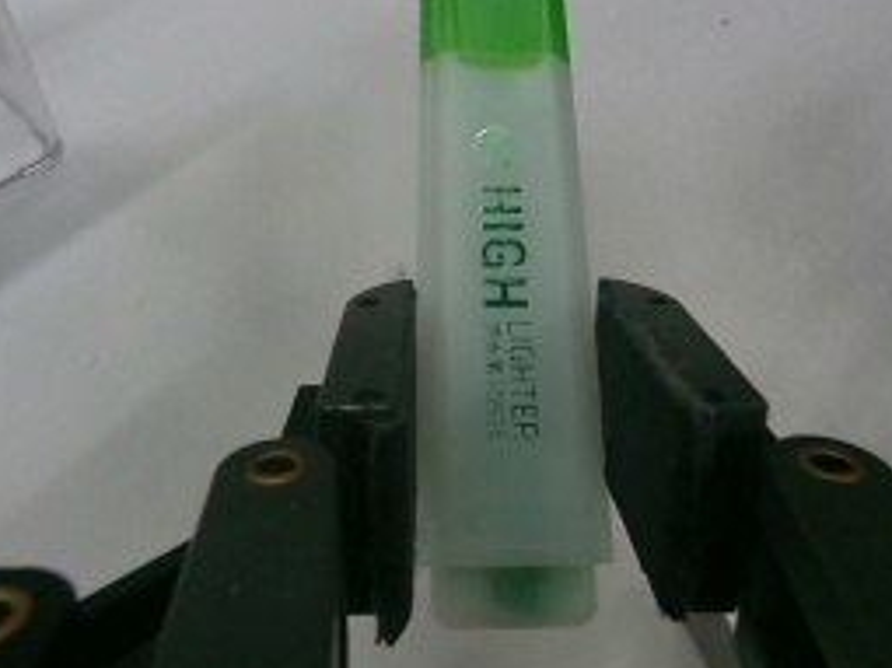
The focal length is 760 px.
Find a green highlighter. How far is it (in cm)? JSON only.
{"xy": [512, 501], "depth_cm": 8.2}
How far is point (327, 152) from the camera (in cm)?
20.3
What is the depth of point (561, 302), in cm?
8.8
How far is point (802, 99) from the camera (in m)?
0.240
